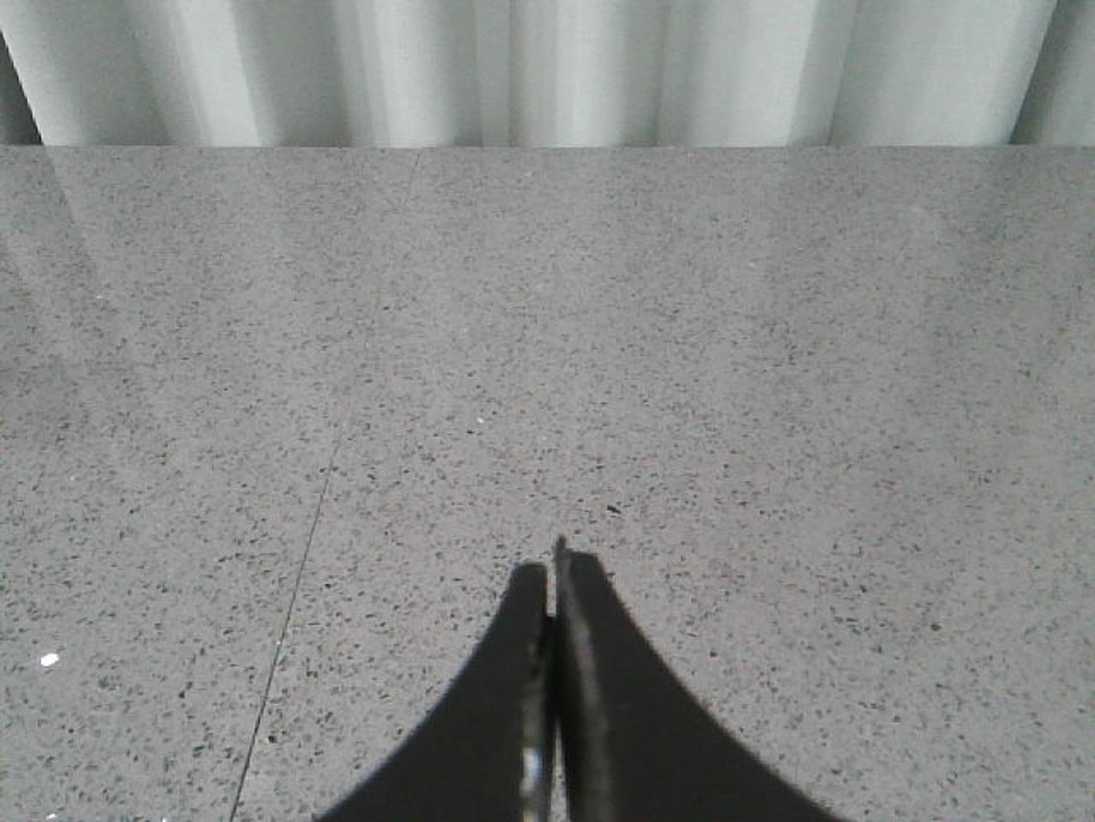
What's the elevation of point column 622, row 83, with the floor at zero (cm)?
4.4 cm
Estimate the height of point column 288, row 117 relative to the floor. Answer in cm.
1.6 cm
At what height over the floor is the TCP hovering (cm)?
16.5 cm
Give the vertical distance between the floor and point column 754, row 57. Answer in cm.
6.1 cm
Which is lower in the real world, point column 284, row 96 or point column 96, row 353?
point column 96, row 353
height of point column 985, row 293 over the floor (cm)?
0.0 cm
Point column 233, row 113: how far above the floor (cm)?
2.3 cm
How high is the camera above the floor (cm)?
26.4 cm
